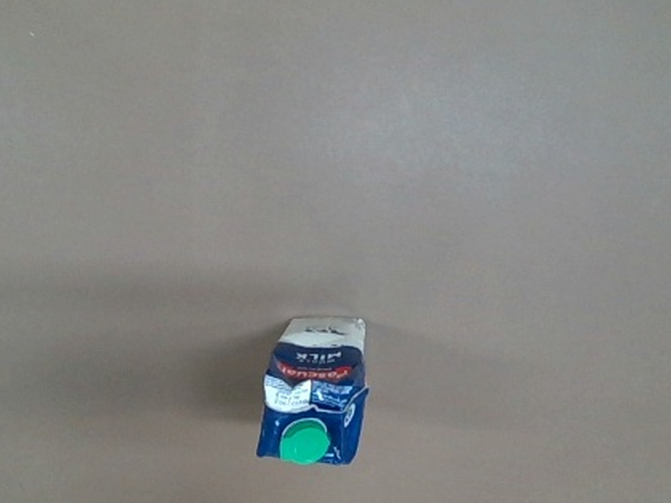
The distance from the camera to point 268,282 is 61.3 centimeters.
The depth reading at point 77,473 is 63.1 centimeters.
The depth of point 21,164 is 60.1 centimeters.
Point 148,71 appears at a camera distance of 59.4 centimeters.
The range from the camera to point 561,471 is 63.4 centimeters.
